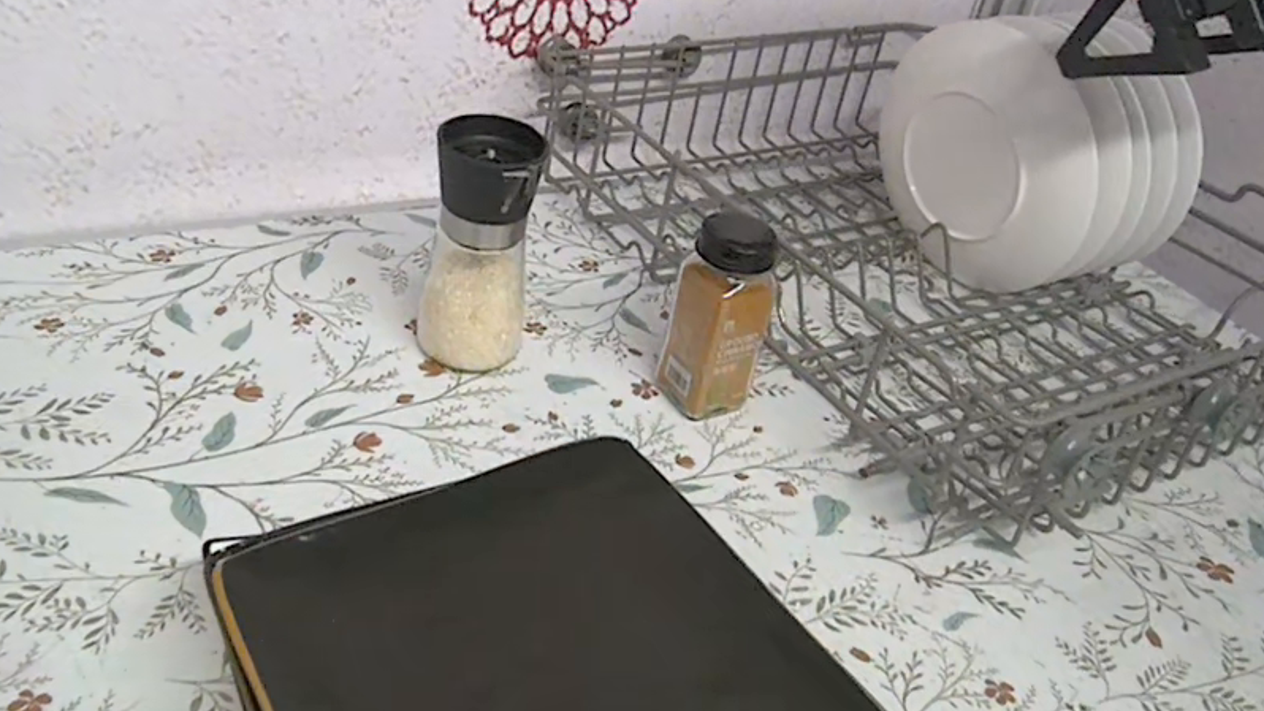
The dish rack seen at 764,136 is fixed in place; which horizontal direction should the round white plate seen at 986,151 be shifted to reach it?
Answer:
left
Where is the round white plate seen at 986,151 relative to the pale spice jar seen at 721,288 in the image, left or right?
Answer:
right
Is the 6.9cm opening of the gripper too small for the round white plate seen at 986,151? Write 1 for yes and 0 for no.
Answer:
1
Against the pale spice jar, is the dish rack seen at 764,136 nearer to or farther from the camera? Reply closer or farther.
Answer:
farther
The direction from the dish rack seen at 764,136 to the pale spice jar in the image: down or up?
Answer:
down
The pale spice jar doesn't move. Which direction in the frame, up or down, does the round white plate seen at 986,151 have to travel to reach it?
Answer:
down
